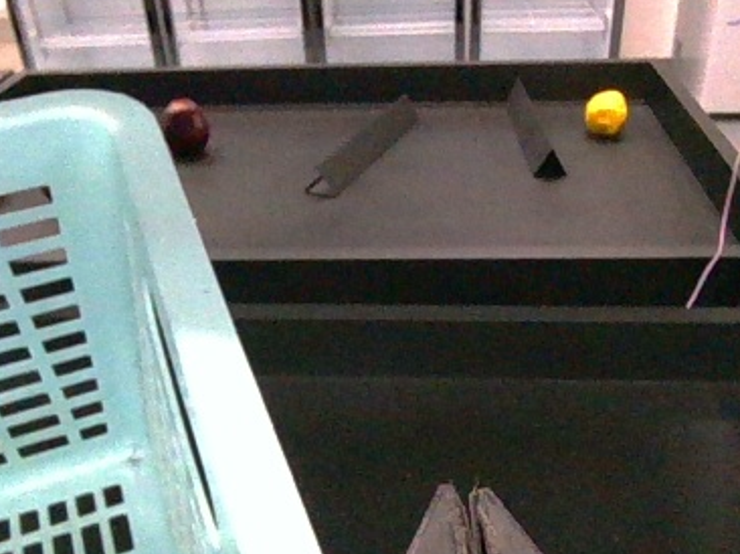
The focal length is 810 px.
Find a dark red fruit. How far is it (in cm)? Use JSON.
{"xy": [185, 126], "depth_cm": 126.6}
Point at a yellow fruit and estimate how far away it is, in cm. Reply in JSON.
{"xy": [607, 110], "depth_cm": 128.9}
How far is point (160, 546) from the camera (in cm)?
37.4
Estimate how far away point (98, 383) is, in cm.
38.5
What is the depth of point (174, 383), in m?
0.230
